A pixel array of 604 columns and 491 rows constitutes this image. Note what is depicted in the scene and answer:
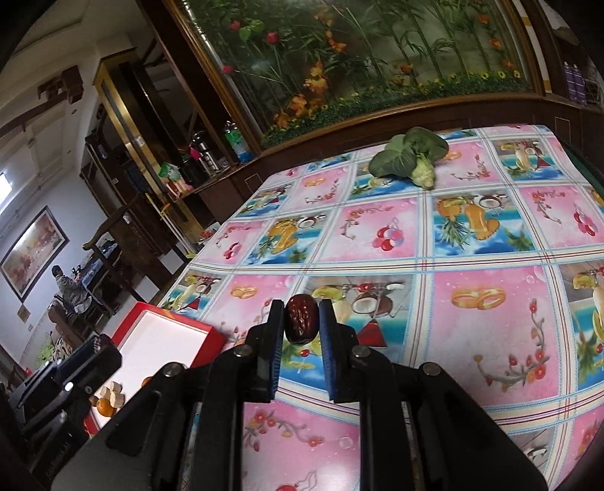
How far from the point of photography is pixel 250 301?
297mm

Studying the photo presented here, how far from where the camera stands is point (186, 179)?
1.55 meters

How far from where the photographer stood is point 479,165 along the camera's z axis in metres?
0.28

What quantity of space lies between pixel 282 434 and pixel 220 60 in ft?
5.63

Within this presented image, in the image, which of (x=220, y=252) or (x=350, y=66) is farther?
(x=350, y=66)

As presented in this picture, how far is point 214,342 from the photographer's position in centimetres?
24.1

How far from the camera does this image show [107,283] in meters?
2.86

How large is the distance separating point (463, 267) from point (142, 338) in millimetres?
473

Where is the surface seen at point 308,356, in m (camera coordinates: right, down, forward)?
(0.008, 0.098, 0.197)

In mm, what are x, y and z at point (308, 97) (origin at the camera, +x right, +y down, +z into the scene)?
(48, -835, 1084)

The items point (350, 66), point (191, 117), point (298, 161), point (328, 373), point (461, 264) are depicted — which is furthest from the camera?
point (191, 117)

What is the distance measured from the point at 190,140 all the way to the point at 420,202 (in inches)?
84.90

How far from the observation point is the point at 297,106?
3.718 feet

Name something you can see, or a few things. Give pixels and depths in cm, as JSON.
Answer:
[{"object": "vegetable", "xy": [412, 157], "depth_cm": 29.8}, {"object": "red box", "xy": [151, 314], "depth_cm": 36.7}, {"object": "patterned tablecloth", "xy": [472, 302], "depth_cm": 15.5}]

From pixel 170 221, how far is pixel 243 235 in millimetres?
1805

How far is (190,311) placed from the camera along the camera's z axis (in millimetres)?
340

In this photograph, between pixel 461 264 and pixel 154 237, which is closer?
pixel 461 264

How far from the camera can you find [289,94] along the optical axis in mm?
1131
